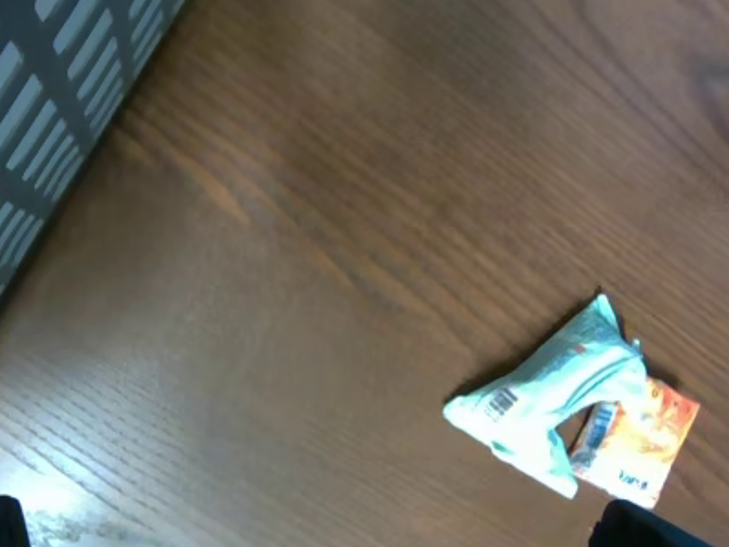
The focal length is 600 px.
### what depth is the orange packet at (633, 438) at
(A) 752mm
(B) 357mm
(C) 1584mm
(B)

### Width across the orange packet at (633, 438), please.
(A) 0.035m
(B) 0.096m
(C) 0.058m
(C)

